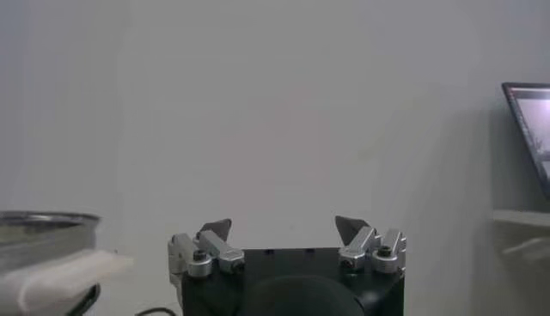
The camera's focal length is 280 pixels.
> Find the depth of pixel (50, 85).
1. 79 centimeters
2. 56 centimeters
2.
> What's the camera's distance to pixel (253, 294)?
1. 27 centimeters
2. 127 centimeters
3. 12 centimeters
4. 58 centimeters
3.
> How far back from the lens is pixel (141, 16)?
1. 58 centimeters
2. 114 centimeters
1.
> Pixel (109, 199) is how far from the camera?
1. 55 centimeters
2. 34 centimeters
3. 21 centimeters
1.
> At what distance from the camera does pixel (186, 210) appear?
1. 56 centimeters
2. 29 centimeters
1.
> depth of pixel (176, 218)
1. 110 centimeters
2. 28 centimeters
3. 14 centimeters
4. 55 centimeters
4.
